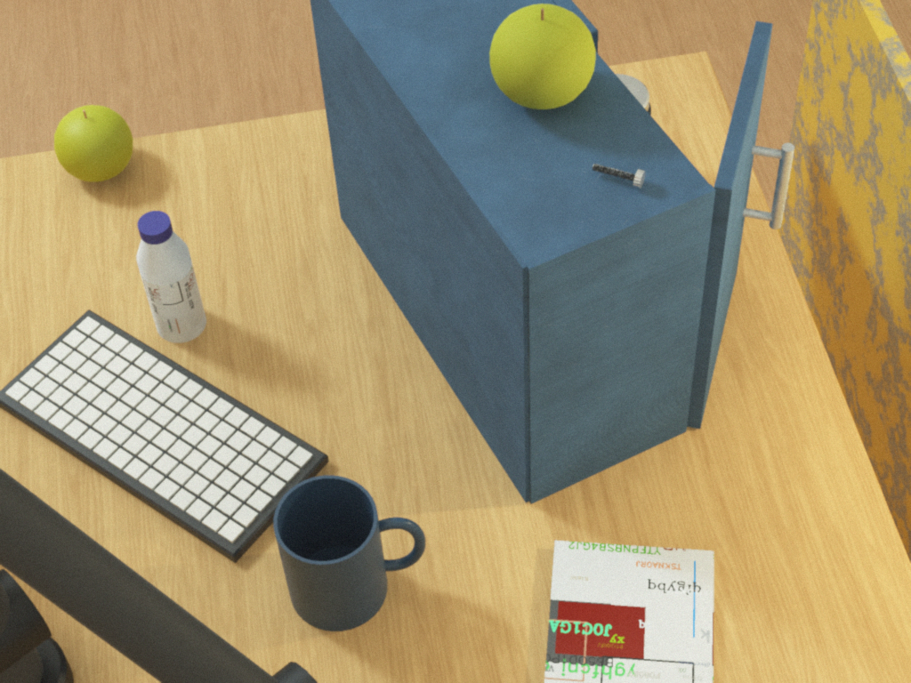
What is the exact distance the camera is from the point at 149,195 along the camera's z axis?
1.723 meters

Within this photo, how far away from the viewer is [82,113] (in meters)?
1.696

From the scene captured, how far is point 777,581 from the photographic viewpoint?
4.639 feet

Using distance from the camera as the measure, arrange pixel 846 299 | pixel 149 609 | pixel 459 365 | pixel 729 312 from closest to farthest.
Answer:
pixel 149 609 < pixel 459 365 < pixel 729 312 < pixel 846 299

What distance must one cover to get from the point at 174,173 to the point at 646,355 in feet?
1.994

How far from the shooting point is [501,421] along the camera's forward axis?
56.69 inches

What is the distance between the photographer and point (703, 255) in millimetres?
1316

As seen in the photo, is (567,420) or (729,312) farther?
(729,312)

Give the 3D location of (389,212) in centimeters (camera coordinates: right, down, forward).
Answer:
(-6.0, -11.7, 150.7)

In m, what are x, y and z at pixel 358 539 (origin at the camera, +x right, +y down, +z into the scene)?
(-0.084, 0.171, 1.432)

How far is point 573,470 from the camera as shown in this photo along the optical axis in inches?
57.66

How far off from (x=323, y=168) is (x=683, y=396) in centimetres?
49.3

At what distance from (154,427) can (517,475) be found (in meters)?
0.338

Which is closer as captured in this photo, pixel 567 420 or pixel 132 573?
pixel 132 573

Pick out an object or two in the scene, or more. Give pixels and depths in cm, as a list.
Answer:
- bottle (169,279): 152.7 cm
- bolt (623,174): 126.0 cm

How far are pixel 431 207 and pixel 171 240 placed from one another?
275 millimetres

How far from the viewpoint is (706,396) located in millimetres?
1508

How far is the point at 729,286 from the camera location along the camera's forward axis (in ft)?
4.984
